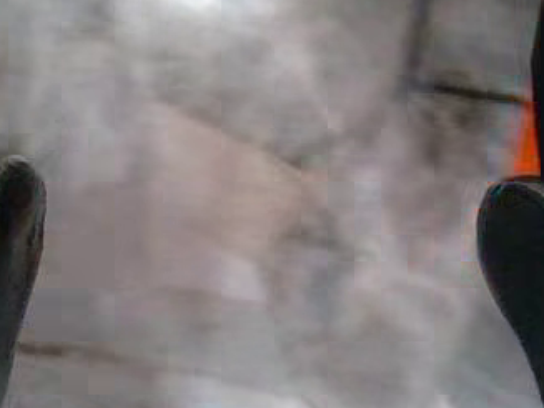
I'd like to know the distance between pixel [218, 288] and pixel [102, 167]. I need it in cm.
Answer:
28.6 cm
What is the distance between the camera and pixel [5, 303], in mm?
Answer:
83 mm
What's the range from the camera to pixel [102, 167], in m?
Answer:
1.076 m
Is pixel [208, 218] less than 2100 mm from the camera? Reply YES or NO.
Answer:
YES
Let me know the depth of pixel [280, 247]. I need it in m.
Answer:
1.025 m
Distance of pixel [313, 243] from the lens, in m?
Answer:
1.040 m
